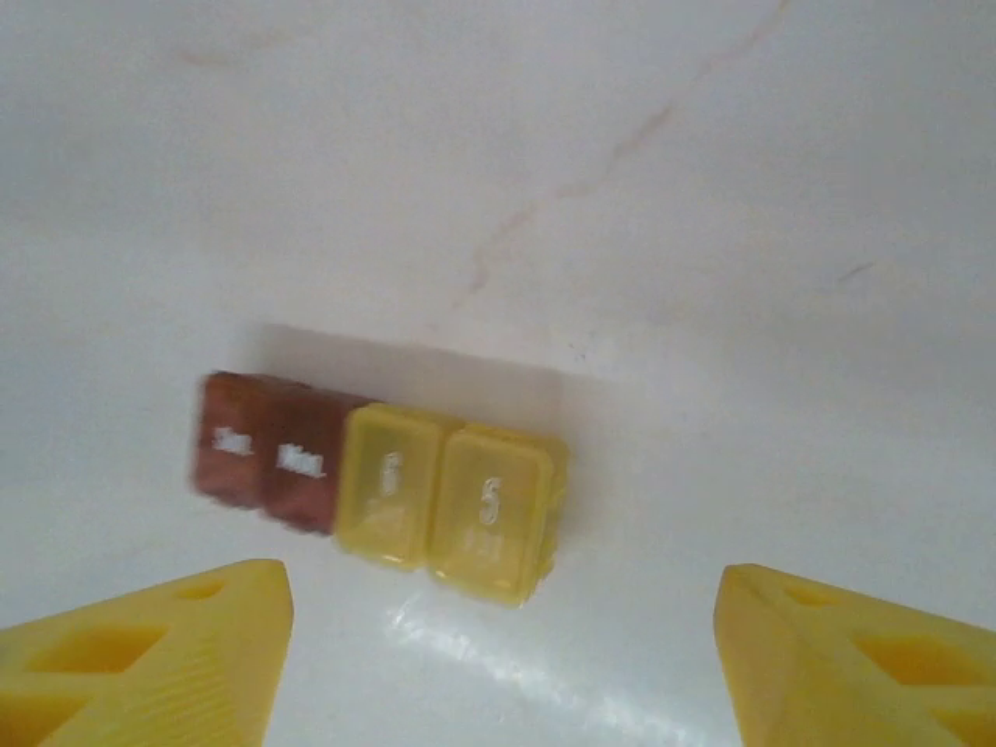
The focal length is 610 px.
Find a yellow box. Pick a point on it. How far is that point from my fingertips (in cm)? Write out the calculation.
Where the fingertips would meet: at (503, 592), depth ≈ 9.4 cm
Yellow box: at (503, 481), depth ≈ 15.0 cm
Ahead = object depth - fingertip depth = 15.0 - 9.4 = 5.6 cm
Right of the fingertips ≈ 0.1 cm
Down from the fingertips ≈ -0.7 cm
Distance = sqrt(ahead^2 + right^2 + down^2) = sqrt(5.6^2 + 0.1^2 + (-0.7)^2) = 5.6 cm
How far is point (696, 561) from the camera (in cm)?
15.6
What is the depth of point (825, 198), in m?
0.143
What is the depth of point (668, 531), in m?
0.159
